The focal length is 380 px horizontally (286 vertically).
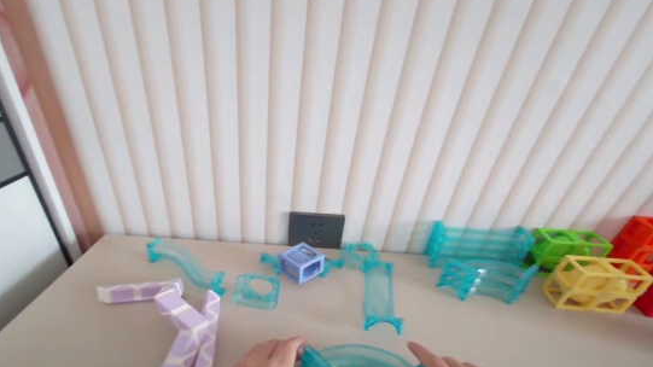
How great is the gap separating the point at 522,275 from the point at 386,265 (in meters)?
0.185

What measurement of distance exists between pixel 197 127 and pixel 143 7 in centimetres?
18.6

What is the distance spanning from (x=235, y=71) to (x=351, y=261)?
1.295 ft

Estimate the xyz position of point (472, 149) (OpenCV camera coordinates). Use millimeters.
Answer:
(199, -61, 519)

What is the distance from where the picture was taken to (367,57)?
1.441 ft

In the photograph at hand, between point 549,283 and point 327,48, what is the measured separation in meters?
0.540

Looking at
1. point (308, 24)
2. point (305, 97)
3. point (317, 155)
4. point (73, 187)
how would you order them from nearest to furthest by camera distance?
1. point (308, 24)
2. point (305, 97)
3. point (317, 155)
4. point (73, 187)

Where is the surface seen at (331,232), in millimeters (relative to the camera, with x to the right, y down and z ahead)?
(8, 106, 613)

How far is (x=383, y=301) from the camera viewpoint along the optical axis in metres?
0.510

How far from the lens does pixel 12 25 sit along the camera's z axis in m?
0.418

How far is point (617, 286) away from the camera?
0.515m

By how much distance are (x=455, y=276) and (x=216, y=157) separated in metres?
0.407

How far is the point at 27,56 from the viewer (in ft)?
1.448

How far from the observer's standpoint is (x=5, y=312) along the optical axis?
0.446m

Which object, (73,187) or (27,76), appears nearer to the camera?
(27,76)

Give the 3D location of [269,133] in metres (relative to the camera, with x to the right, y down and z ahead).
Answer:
(-0.078, -0.089, 0.507)

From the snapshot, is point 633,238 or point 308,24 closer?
point 308,24

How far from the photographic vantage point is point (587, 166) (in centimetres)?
53.4

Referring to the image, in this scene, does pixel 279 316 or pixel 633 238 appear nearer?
pixel 279 316

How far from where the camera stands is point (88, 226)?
636mm

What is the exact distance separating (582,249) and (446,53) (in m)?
0.440

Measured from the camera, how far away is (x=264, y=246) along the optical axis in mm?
628

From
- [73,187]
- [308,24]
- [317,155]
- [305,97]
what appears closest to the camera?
[308,24]
